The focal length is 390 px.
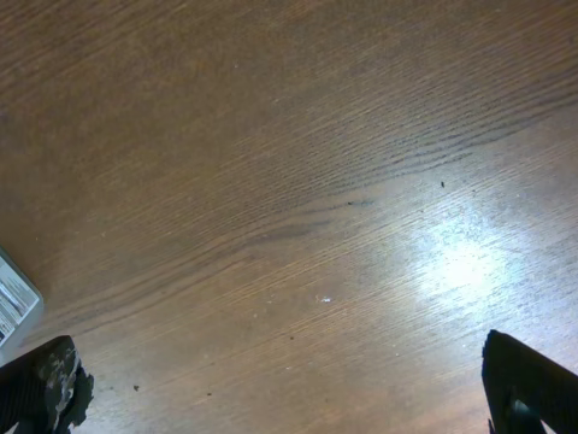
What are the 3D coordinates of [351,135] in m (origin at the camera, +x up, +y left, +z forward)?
(0.056, -0.042, 0.270)

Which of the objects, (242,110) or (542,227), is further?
(542,227)

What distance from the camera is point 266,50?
0.244m

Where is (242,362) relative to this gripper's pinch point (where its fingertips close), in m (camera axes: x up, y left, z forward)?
(-0.088, 0.034, 0.233)

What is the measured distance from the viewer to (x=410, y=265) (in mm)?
312

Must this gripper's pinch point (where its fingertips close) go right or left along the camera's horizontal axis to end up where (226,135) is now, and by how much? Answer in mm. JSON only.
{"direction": "left", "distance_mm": 36}

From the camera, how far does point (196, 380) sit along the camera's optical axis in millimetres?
329

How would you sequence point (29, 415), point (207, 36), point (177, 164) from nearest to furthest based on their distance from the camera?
point (29, 415) → point (207, 36) → point (177, 164)

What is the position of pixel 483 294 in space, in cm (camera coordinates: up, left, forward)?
(-6.4, -15.9, 33.0)

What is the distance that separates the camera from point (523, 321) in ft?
1.132

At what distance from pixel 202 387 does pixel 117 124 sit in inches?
8.94

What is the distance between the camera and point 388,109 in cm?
26.6

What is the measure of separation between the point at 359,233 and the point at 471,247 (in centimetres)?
9.2

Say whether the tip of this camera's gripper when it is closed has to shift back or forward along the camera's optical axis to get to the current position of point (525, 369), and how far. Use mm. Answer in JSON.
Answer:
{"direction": "back", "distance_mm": 17}

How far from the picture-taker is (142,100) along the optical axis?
24.6cm

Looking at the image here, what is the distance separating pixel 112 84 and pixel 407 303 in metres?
0.272

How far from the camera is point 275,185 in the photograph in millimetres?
276

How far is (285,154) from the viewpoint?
26.9cm

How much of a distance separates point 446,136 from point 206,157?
0.548 ft

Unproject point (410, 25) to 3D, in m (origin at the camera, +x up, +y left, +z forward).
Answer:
(0.121, -0.076, 0.249)

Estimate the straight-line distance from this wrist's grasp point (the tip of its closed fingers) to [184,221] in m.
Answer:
0.198

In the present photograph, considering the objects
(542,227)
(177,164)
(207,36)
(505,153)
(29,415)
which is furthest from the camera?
(542,227)

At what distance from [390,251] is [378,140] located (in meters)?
0.087

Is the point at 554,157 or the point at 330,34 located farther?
the point at 554,157

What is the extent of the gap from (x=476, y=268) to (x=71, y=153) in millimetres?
313

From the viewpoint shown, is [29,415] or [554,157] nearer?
[29,415]

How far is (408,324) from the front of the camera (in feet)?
1.092
